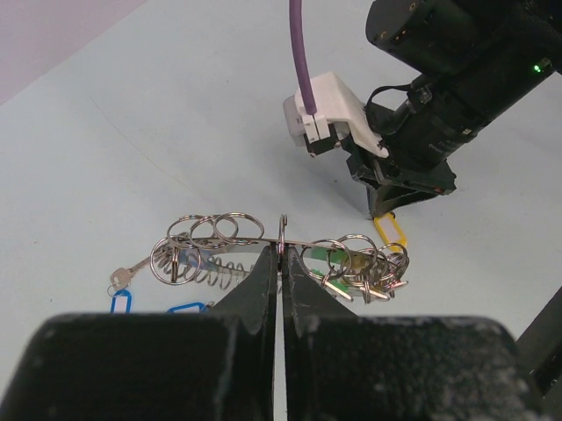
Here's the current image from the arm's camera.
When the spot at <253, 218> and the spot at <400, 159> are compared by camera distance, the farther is the spot at <253, 218>.
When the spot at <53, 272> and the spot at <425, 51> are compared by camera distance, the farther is the spot at <53, 272>.
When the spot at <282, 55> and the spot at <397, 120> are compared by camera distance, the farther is the spot at <282, 55>.
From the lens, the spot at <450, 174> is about 30.8 cm away.
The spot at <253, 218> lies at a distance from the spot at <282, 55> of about 25.4 cm.
